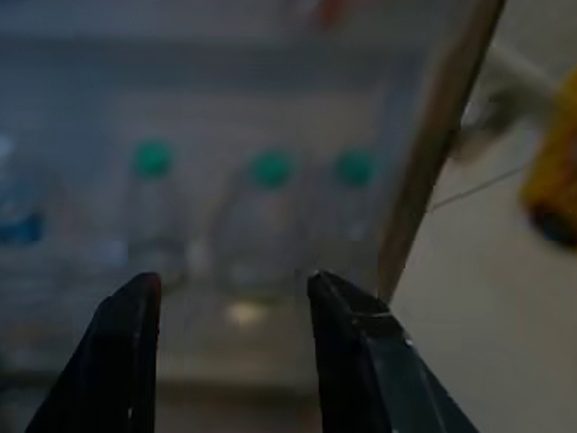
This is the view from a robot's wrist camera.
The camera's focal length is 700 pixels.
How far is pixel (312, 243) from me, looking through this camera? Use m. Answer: It's about 0.570 metres away.
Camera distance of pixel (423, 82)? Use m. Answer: It's about 0.503 metres away.
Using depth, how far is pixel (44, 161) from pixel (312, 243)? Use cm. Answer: Around 23.0 centimetres, point to point.
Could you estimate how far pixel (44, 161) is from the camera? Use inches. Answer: I'd estimate 21.8 inches.
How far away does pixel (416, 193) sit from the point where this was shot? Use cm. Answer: Pixel (416, 193) sits about 60.2 centimetres away.
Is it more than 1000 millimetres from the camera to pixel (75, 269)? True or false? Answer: false
